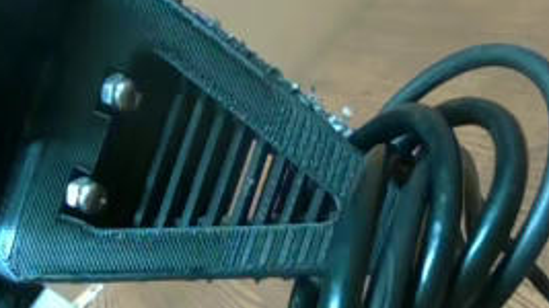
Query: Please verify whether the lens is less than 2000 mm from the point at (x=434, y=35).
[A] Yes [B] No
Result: A
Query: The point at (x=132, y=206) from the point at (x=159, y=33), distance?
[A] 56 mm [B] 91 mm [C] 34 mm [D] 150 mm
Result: C
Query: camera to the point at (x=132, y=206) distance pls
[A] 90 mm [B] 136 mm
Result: B
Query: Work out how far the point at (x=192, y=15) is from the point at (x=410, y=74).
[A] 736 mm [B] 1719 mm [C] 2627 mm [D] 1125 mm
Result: A
